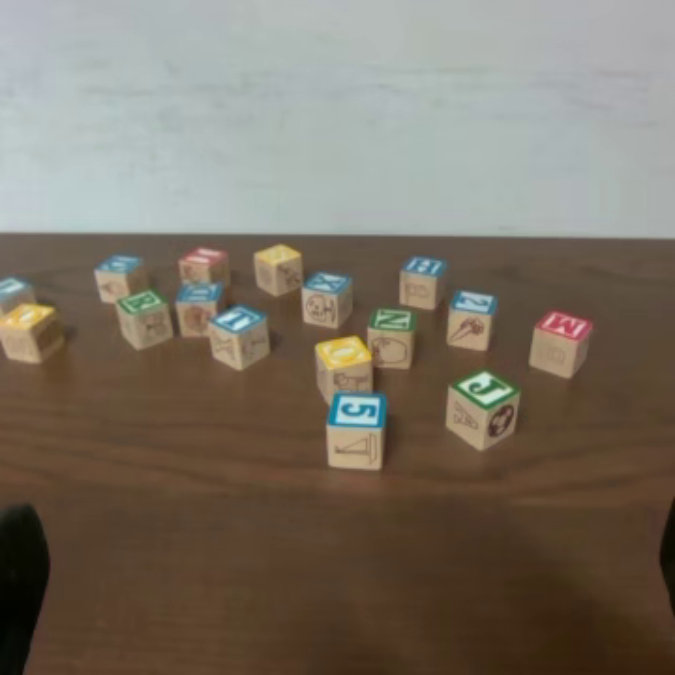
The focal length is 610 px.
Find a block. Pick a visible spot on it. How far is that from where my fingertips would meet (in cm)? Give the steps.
Where the fingertips would meet: pixel (341, 558), depth ≈ 9.5 cm
Block: pixel (484, 396), depth ≈ 34.4 cm
Forward = object depth − fingertip depth = 34.4 − 9.5 = 24.9 cm
Right of the fingertips ≈ 8.0 cm
Down from the fingertips ≈ 0.0 cm
Straight-line distance = √(forward² + right² + down²) = √(24.9² + 8.0² + 0.0²) = 26.2 cm
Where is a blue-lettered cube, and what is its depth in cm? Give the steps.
Pixel: (239, 329)
Edge pixels: (234, 306), (243, 367)
Apparent size = √((243 − 234)² + (367 − 306)²) = 62 px
Real size ≈ 4.4 cm
Distance from the camera = focal length × real size / apparent size = 610 × 4.4 / 62 = 43.3 cm
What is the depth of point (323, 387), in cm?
38.9
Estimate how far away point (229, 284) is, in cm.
53.5
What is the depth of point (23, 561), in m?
0.085
